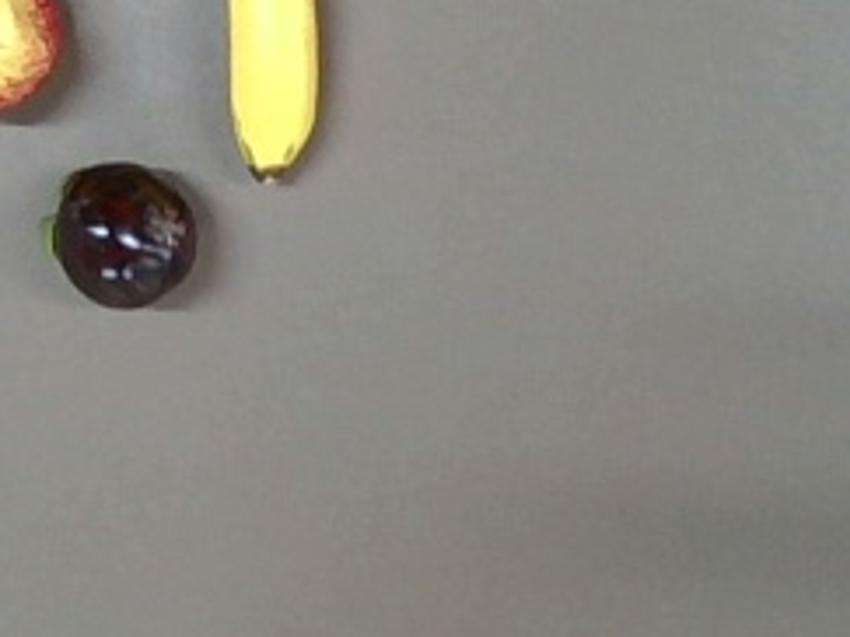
How wide do my fingers need to spread to hold the dark plum seen at (131, 236) (centimeters)?

About 6.1 cm.

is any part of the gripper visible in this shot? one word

No

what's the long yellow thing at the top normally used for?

Eating, if it's a real banana

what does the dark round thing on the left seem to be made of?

It looks like glossy plastic, but it could be natural skin.

